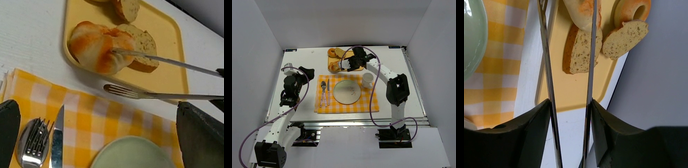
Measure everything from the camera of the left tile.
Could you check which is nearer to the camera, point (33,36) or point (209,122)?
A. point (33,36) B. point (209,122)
B
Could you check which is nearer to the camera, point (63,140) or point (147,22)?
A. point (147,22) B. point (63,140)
B
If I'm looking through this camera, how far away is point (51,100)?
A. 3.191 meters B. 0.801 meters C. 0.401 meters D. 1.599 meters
C
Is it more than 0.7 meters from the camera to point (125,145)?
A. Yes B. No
B
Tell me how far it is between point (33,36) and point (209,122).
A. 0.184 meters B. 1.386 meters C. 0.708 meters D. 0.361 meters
D
